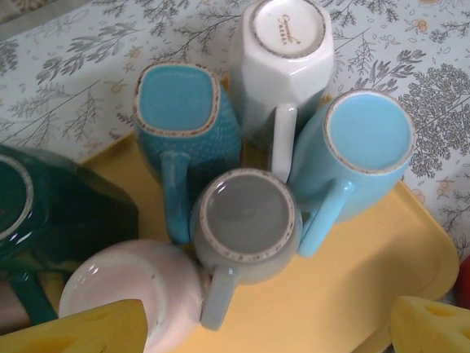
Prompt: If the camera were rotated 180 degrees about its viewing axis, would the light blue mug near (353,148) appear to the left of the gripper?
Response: yes

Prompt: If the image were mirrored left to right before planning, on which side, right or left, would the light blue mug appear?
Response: left

